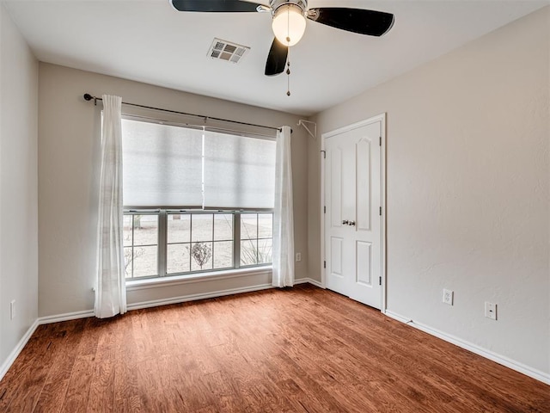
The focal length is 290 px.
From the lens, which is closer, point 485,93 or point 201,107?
point 485,93

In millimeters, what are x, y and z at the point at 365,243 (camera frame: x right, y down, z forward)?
(1048, 422, 3299)

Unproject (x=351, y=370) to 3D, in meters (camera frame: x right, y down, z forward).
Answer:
(0.54, 1.15, 2.00)

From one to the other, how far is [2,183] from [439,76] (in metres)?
3.49

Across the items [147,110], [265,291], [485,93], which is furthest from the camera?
[265,291]

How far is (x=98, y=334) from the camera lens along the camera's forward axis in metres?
2.51

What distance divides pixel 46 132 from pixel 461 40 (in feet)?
12.2

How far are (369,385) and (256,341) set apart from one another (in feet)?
3.19

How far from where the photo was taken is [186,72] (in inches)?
113

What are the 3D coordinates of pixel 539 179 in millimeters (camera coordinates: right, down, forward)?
(1790, -183, 1933)

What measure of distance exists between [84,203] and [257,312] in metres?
2.07

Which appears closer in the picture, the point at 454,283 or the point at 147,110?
the point at 454,283

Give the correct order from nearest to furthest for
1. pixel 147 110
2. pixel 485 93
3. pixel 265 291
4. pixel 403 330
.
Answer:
1. pixel 485 93
2. pixel 403 330
3. pixel 147 110
4. pixel 265 291

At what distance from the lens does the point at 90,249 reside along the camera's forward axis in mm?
2844

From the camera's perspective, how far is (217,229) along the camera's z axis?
363cm

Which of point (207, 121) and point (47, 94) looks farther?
point (207, 121)

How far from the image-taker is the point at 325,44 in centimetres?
236

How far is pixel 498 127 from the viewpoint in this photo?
2143 mm

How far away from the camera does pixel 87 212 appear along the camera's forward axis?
2832 mm

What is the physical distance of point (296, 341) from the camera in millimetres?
2428

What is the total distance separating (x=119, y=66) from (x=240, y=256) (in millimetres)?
2488

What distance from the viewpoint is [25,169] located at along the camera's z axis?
2.35 meters

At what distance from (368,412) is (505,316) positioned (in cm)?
131
